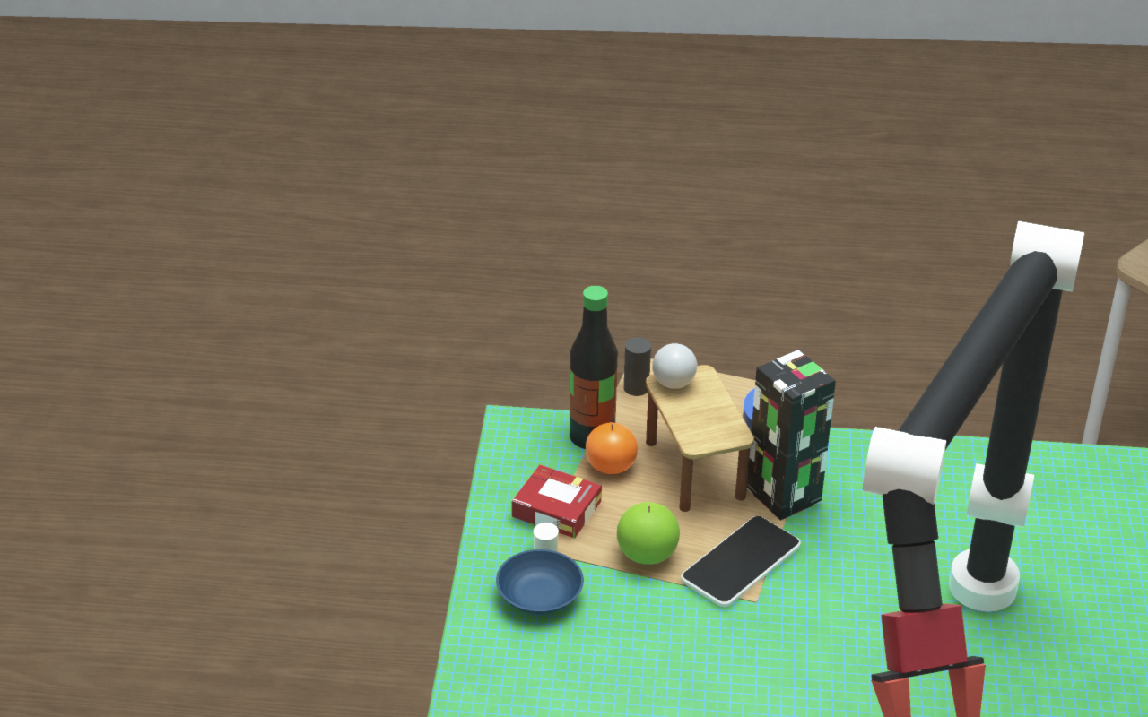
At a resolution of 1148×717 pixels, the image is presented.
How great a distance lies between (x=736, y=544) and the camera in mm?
2501

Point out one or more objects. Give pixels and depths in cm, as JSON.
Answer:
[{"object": "cylinder", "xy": [545, 537], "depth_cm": 247.6}, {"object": "ball", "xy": [674, 366], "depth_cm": 255.0}]

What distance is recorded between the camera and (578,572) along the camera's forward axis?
2441 mm

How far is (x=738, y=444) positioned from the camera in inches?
98.57

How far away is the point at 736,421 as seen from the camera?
253.8 centimetres

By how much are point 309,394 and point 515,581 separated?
1.815m

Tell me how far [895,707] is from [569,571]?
65.6cm

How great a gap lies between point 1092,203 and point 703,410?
8.192 feet

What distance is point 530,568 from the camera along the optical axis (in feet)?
8.086

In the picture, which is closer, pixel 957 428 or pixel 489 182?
pixel 957 428

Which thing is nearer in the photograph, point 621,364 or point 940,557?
point 940,557

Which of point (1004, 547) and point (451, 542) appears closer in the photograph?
point (1004, 547)

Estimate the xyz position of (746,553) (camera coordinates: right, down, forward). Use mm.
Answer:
(210, 237, 2489)

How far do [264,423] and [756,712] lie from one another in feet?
6.619

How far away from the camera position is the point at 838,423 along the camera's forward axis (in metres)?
4.141

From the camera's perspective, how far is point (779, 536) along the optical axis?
8.244 ft

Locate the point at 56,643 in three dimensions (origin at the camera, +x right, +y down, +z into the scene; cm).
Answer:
(-92.1, 50.7, 364.0)

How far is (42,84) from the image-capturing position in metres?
5.141
